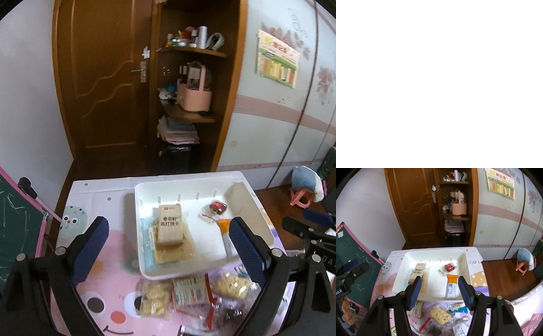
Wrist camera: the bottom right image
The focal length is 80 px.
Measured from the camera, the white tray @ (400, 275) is 34.0 cm away.
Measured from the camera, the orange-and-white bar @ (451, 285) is 33.0 cm away.
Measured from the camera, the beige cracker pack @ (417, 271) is 37.3 cm away.
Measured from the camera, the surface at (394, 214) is 118.2 cm away.
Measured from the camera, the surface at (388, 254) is 113.9 cm away.
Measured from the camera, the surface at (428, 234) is 158.8 cm away.
